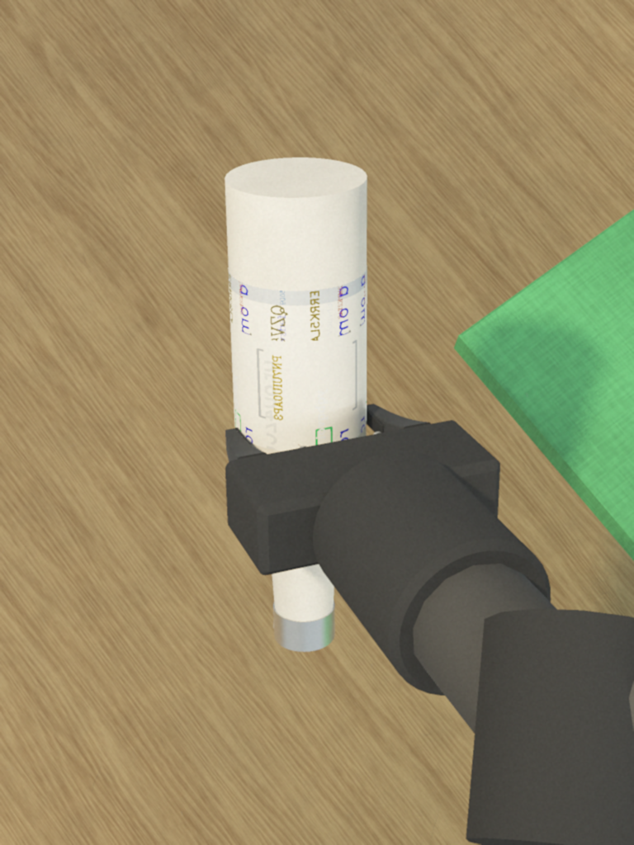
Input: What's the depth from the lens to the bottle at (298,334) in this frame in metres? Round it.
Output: Around 0.61m.
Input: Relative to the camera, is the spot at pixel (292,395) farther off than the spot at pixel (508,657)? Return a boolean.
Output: true
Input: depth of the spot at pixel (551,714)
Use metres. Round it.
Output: Close to 0.43m.
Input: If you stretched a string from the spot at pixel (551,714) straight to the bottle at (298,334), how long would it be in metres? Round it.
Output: About 0.23m apart.
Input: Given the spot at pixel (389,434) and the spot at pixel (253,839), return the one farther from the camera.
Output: Looks like the spot at pixel (253,839).
